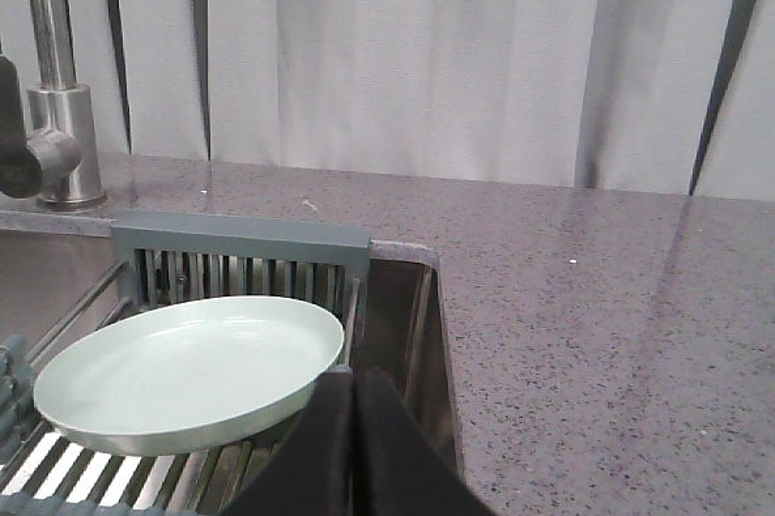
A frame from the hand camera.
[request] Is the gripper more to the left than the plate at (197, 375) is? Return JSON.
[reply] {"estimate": false}
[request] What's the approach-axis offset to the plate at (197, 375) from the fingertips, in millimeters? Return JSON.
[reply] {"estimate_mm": 257}
